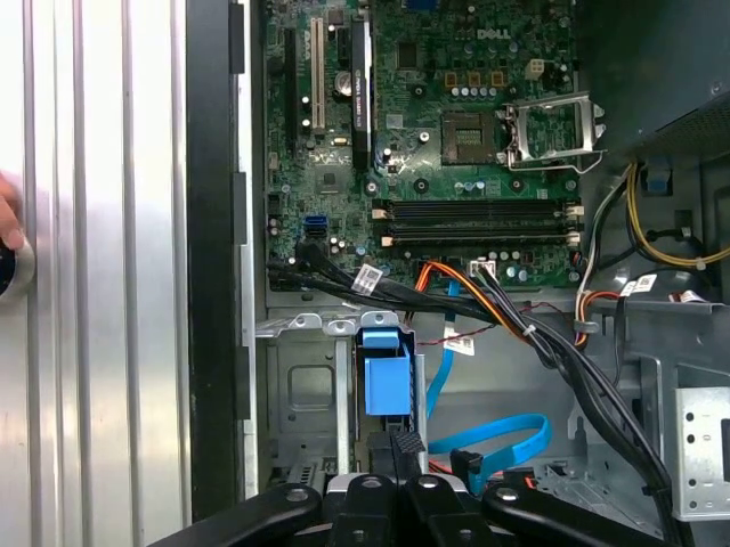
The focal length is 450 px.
Query: Kindly provide the distance between pixel [310, 260] and the disk near [383, 376]. Reply in plain English.
Result: The distance from pixel [310, 260] to the disk near [383, 376] is 123 mm.
Query: What's the straight distance from pixel [347, 325] over to pixel [445, 60]? Reply in plain English.
Result: The vector from pixel [347, 325] to pixel [445, 60] has a length of 254 mm.
Query: Checking: how far is the disk near [383, 376] from my camera right now? Reply in plain English.
Result: The picture puts the disk near [383, 376] at a depth of 208 mm.
Query: please estimate depth for pixel [460, 413]
Reply in plain English.
Result: Pixel [460, 413] sits 365 mm from the camera.
Query: Tell me the distance between pixel [460, 413] and pixel [489, 135]. Reply in plain English.
Result: The direct distance between pixel [460, 413] and pixel [489, 135] works out to 222 mm.
